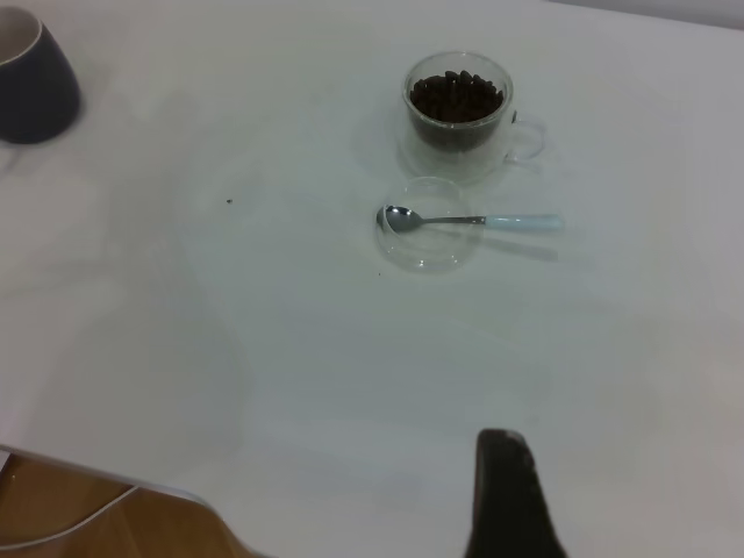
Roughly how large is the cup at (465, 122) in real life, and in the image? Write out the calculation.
Actual size: about 10.5 cm
Endpoints: (439, 54), (485, 174)
Size in pixels = sqrt((485 - 439)^2 + (174 - 54)^2) = 129 px
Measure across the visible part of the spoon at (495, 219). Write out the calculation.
Actual size: about 14.8 cm
Endpoints: (377, 219), (562, 219)
Size in pixels = 562 - 377 = 185 px
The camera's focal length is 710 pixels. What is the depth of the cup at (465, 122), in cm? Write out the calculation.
Distance = focal length * actual size / size in pixels = 710 * 10.5 / 129 = 57.8 cm
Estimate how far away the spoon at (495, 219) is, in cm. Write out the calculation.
Distance = focal length * actual size / size in pixels = 710 * 14.8 / 185 = 56.8 cm
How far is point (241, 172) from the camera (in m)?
0.597
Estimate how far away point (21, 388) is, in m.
0.502
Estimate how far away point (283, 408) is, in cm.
49.1
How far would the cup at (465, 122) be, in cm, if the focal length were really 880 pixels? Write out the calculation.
Distance = focal length * actual size / size in pixels = 880 * 10.5 / 129 = 71.6 cm
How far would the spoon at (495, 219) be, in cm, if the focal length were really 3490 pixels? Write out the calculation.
Distance = focal length * actual size / size in pixels = 3490 * 14.8 / 185 = 279.2 cm
